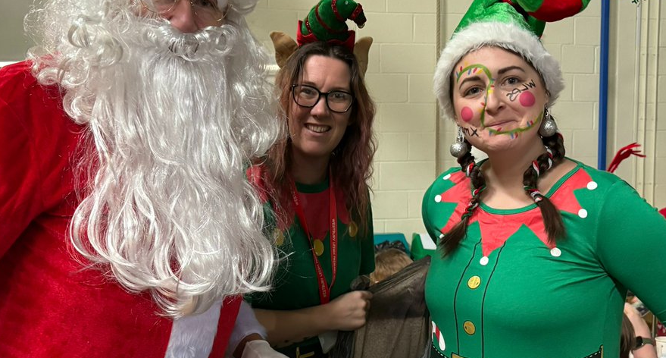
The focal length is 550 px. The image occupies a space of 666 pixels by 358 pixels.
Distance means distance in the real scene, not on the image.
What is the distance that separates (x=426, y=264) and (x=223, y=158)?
0.78 meters

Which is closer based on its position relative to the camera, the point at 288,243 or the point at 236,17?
the point at 236,17

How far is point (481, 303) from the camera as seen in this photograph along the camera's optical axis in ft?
4.09

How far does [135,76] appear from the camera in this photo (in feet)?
3.49

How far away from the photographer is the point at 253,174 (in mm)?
1417

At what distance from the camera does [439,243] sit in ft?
4.72

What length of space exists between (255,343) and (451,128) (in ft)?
8.95

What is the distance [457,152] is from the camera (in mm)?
1410

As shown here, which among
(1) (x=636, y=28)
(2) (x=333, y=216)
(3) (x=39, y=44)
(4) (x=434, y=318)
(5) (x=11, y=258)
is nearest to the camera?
(5) (x=11, y=258)

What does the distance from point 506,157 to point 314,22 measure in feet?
2.28

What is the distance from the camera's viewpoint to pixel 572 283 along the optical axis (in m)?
1.20

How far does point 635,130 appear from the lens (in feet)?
13.0

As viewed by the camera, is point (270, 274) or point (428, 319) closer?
point (270, 274)

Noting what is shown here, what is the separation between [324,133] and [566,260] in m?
0.71

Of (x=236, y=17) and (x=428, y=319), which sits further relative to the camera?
(x=428, y=319)

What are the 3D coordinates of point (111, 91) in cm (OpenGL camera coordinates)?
(-43, 17, -103)

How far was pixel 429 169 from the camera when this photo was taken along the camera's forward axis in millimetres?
3766

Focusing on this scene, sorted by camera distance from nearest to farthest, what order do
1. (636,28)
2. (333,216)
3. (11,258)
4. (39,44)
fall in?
(11,258) < (39,44) < (333,216) < (636,28)

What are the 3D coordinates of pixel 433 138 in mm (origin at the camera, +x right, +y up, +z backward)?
(675, 276, -3729)

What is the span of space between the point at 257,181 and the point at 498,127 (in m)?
0.60

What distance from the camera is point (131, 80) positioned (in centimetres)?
106

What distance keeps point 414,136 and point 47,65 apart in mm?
2938

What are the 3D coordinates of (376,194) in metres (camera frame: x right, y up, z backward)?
(0.29, -0.10, -3.76)
